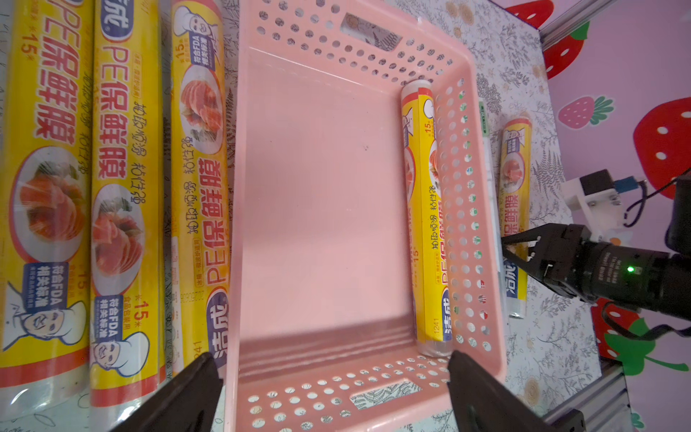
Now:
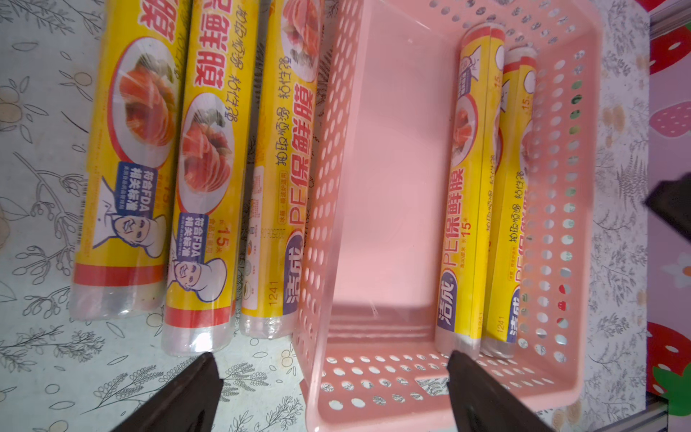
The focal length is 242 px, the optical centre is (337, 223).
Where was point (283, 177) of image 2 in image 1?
[196, 243]
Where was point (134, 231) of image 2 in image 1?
[47, 325]
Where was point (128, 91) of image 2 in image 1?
[29, 198]
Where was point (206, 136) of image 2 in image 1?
[113, 223]
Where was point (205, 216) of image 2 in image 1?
[120, 296]
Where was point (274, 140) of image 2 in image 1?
[183, 212]
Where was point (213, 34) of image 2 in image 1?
[112, 131]
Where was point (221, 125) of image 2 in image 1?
[128, 210]
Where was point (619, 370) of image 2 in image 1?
[569, 345]
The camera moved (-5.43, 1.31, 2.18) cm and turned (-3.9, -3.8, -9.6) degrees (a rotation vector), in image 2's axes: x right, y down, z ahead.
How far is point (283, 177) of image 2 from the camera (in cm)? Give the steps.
In image 1: (196, 243)
Lens distortion: small
With the camera's turn undone = (196, 243) rotated by (3.9, 3.8, 9.6) degrees = (217, 205)
Parallax in x = 217 - 283 = -66 px
Pixels from centre = 217 - 337 = -120 px
Depth = (focal length * move right - pixels from centre * move ahead) / parallax = (242 * (-5.43) - (-120) * 2.18) / (-66) = (-1314.06 - (-261.6)) / (-66) = -1052.46 / (-66) = 15.9 cm
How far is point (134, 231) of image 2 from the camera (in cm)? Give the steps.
In image 1: (47, 325)
Lens distortion: small, but non-square pixels can throw off triangulation
Estimated depth: about 13.1 cm
